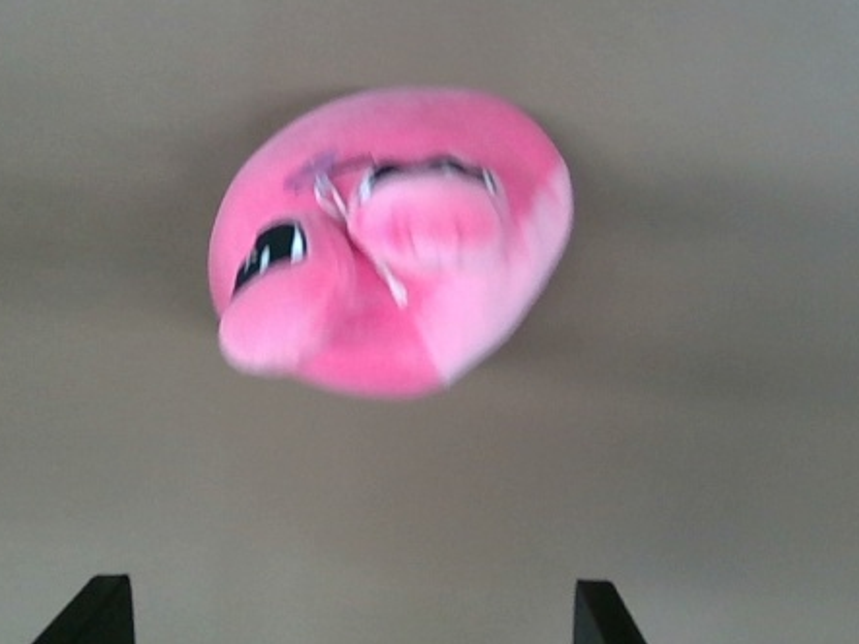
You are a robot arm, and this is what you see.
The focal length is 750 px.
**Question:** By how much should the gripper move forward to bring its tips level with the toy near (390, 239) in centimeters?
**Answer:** 9.9cm

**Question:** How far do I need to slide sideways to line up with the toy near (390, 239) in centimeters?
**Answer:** Right 0.5cm

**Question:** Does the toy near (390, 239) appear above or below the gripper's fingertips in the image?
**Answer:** Above

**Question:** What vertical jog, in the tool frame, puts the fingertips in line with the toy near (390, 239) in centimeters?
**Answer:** Up 7.8cm

